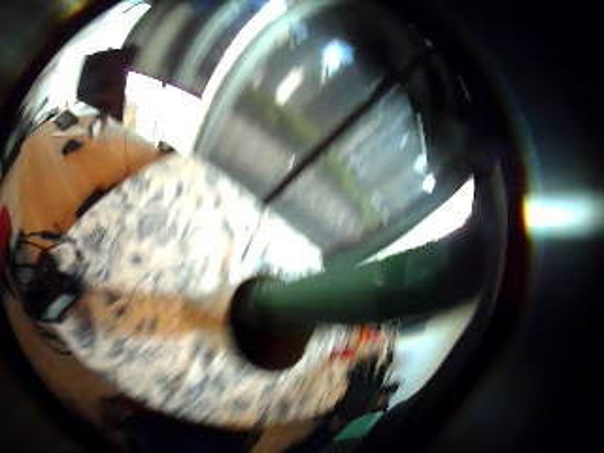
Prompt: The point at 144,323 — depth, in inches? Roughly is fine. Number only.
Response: 8

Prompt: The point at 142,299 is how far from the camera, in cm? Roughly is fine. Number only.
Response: 23

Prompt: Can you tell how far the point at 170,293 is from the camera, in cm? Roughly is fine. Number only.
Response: 27

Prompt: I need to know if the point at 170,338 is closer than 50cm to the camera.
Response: Yes.

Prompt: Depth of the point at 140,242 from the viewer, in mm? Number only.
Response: 275

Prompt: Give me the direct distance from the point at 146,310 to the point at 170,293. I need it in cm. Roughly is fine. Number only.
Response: 7

